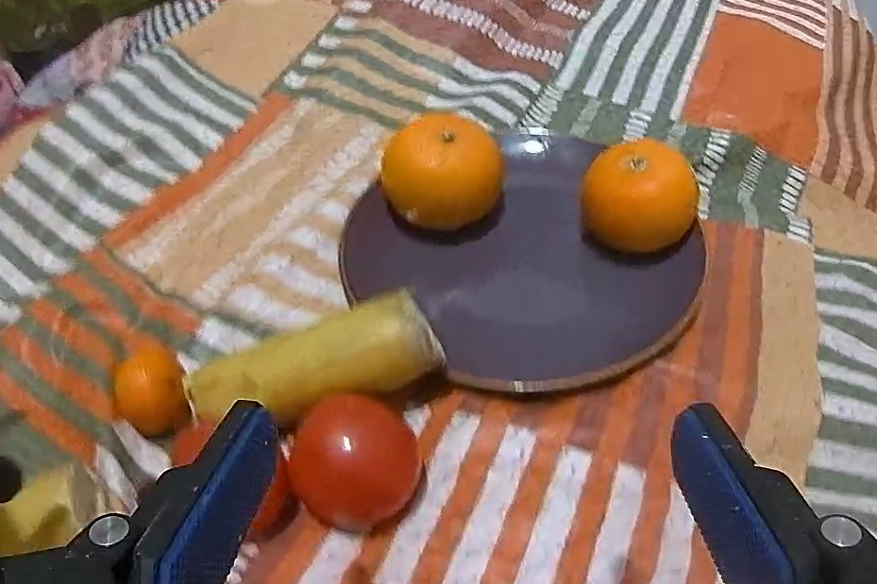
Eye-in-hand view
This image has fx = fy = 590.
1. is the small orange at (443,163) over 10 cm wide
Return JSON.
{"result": false}
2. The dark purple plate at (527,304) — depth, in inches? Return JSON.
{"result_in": 11.5}
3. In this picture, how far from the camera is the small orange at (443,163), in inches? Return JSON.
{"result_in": 11.8}
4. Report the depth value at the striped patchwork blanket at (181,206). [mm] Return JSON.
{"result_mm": 347}
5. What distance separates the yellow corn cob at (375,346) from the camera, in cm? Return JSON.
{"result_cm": 22.1}
